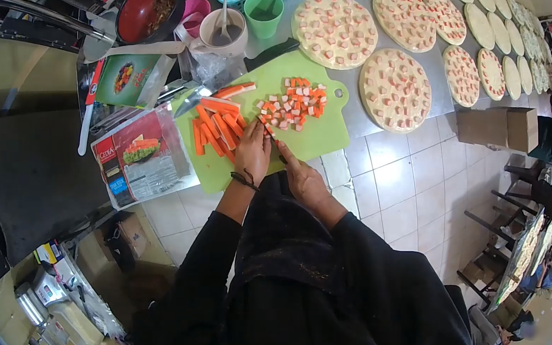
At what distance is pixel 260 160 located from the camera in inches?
15.48

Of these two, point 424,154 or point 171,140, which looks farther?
point 424,154

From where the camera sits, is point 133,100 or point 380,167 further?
point 380,167

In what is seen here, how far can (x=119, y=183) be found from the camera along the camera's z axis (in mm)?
431

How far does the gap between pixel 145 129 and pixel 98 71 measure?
200 millimetres

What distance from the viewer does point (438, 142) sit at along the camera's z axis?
47.20 inches

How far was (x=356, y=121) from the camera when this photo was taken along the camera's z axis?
1.195m

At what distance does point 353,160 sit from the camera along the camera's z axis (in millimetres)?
1225

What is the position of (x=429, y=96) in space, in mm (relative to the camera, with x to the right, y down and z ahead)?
(390, -193, 422)

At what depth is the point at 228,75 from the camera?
1.456 feet

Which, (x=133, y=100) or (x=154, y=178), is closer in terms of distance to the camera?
(x=133, y=100)

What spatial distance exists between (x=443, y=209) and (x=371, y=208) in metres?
0.723

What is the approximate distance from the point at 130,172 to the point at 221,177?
0.739 feet

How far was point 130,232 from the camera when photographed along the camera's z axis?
1141mm

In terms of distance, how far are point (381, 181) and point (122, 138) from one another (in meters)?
1.335

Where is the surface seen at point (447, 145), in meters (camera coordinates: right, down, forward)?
(1.248, -0.190, 1.206)

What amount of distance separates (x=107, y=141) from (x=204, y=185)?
0.917 feet

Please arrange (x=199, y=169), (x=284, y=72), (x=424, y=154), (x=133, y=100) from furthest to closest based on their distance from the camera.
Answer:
(x=424, y=154) → (x=199, y=169) → (x=284, y=72) → (x=133, y=100)

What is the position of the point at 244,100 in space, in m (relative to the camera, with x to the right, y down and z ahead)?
(-0.067, -0.153, 0.438)

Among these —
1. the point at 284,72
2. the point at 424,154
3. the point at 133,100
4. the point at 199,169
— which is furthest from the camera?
the point at 424,154

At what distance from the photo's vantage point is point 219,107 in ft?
1.360

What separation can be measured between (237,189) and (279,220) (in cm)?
30.4

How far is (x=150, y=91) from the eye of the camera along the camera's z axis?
327mm
